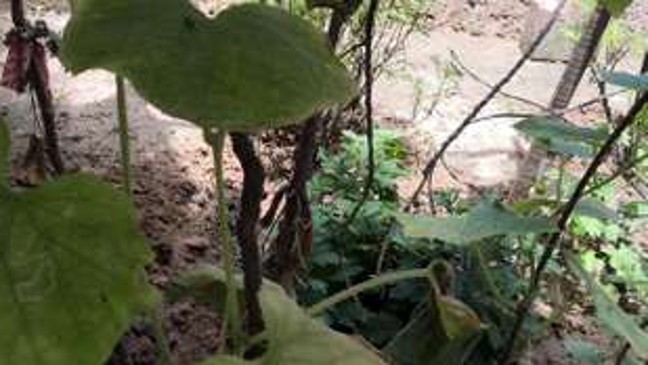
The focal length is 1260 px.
The diseased leaf seen at column 208, row 57 has a depth from the camera of 51.3 cm.
At its longest, the diseased leaf seen at column 208, row 57 measures roughly 12.0 cm.
